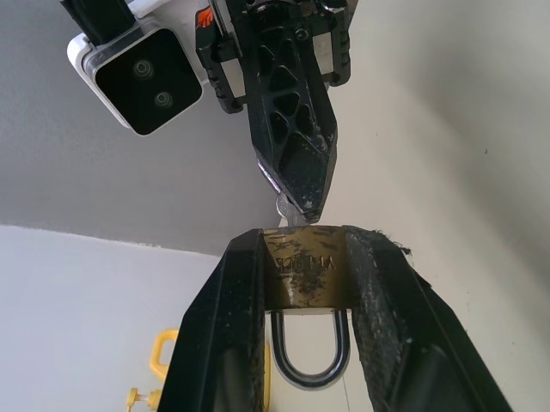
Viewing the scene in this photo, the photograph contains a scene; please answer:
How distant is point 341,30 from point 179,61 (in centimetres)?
7.2

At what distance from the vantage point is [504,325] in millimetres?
168

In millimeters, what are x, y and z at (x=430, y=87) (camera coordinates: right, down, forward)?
(120, -94, 260)

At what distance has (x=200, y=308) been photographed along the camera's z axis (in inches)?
2.62

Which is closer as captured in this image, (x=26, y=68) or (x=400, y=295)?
(x=400, y=295)

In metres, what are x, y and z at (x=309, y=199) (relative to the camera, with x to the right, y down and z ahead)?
(0.010, -0.002, 0.102)

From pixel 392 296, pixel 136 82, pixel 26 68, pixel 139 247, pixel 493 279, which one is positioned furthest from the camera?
pixel 139 247

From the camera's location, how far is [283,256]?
90mm

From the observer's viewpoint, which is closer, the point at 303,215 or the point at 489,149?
the point at 303,215

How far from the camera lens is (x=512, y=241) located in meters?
0.171

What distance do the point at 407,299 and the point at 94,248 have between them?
0.860 metres

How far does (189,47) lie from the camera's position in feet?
0.493

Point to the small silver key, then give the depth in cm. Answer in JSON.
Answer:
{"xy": [285, 206], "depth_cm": 11.0}

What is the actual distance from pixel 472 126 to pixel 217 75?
16.4 cm

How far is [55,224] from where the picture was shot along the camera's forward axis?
0.787m

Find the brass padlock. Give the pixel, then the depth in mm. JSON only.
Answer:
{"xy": [308, 275], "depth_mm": 88}

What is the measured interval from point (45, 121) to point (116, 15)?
62.5 cm

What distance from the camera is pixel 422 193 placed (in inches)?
9.87

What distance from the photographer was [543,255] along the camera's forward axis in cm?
15.4
